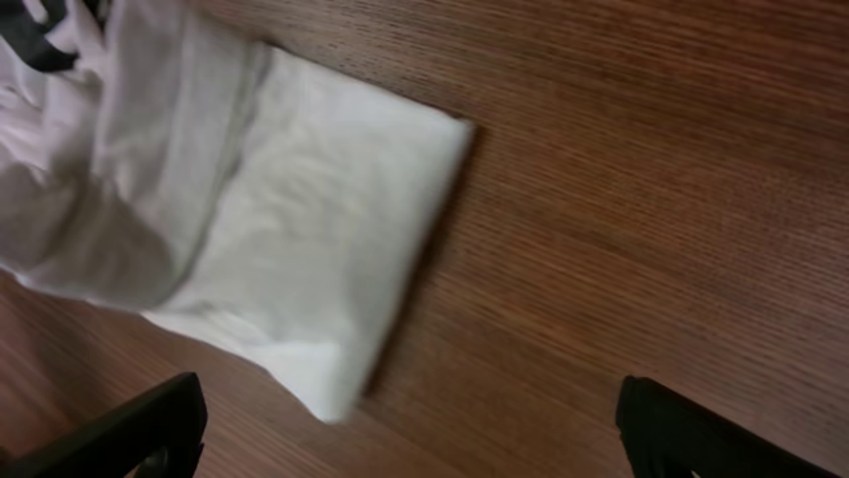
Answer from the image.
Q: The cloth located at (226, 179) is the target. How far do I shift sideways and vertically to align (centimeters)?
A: Left: 11.0cm and up: 0.1cm
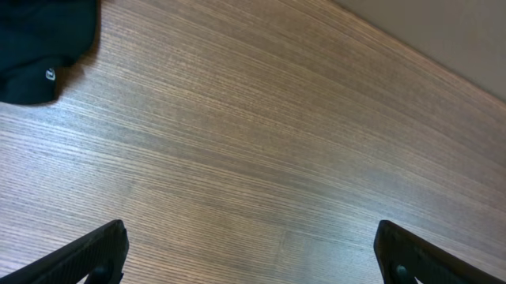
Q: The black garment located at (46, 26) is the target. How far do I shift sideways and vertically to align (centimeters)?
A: Left: 17.7cm and up: 6.6cm
